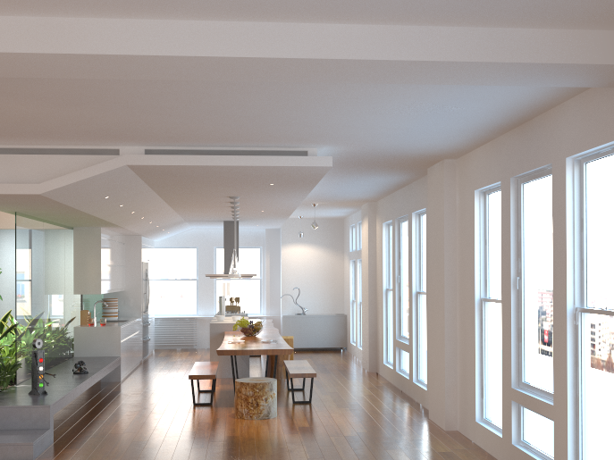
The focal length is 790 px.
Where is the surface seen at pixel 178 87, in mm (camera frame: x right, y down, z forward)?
(-779, -863, 4851)

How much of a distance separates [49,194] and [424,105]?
351 cm

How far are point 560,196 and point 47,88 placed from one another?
338 cm

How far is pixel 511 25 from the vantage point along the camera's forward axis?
3.97 meters

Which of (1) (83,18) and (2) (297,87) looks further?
(2) (297,87)

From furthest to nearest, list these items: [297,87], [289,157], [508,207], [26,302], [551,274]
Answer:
[26,302], [289,157], [508,207], [551,274], [297,87]

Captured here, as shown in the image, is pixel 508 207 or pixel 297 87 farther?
pixel 508 207

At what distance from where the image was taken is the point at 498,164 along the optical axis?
21.8 ft

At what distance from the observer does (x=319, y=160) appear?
23.2 ft

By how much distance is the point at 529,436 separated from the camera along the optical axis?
6063 millimetres

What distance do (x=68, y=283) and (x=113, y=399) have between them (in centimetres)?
217

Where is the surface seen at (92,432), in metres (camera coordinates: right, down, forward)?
(-2.13, 2.01, 7.79)

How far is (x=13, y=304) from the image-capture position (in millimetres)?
12115

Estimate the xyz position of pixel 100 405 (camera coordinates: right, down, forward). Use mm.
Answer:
(-2469, 2105, 9401)

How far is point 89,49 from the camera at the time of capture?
12.6ft

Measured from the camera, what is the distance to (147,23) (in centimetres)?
386

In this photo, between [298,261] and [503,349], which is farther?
[298,261]

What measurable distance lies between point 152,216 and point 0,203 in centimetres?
403

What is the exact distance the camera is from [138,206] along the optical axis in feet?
32.9

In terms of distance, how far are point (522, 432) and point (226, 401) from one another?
14.6 feet

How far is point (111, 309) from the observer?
522 inches

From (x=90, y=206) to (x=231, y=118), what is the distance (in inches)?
132

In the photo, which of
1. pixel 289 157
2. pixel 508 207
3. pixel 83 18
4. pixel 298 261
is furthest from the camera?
pixel 298 261
